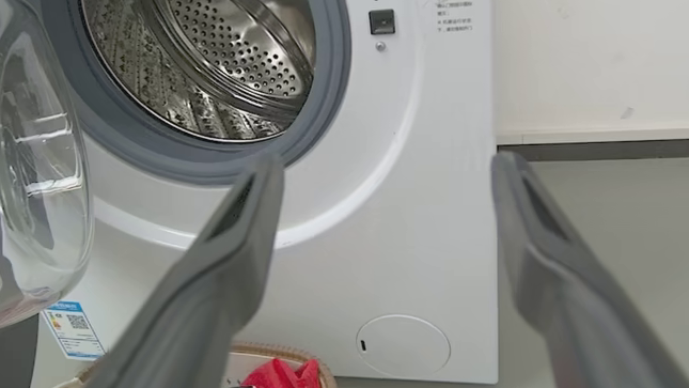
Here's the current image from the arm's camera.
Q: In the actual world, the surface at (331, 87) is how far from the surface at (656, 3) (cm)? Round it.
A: Around 75 centimeters, point to point.
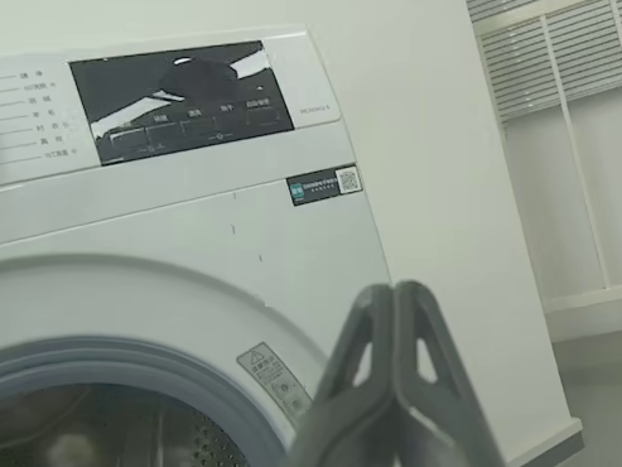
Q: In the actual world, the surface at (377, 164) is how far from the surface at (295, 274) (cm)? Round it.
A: Around 71 centimeters, point to point.
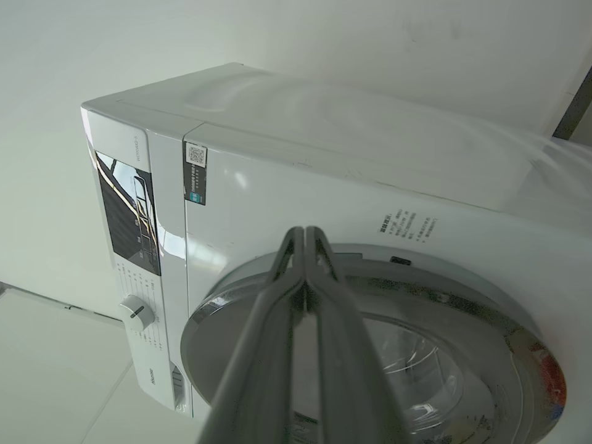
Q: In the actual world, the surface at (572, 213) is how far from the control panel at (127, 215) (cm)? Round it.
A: Around 50 centimeters, point to point.
